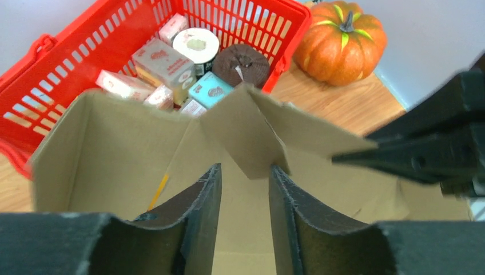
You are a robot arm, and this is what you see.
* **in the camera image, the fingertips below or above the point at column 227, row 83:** below
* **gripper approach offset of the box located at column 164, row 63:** 0.342 m
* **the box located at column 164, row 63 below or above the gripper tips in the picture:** above
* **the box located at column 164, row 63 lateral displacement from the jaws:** left 0.163 m
